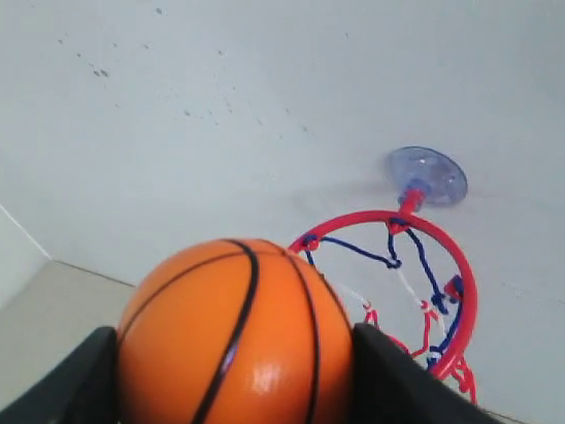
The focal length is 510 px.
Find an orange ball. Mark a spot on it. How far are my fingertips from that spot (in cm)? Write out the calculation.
Where the fingertips would meet: pixel (231, 362), depth ≈ 12.0 cm
Orange ball: pixel (233, 376), depth ≈ 9.0 cm
Ahead = object depth - fingertip depth = 9.0 - 12.0 = -3.0 cm
Right of the fingertips ≈ 0.1 cm
Down from the fingertips ≈ -0.6 cm
Total distance = √(ahead² + right² + down²) = √((-3.0)² + 0.1² + (-0.6)²) = 3.1 cm
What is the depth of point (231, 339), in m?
0.092
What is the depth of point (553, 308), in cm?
26.5
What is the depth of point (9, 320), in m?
0.843
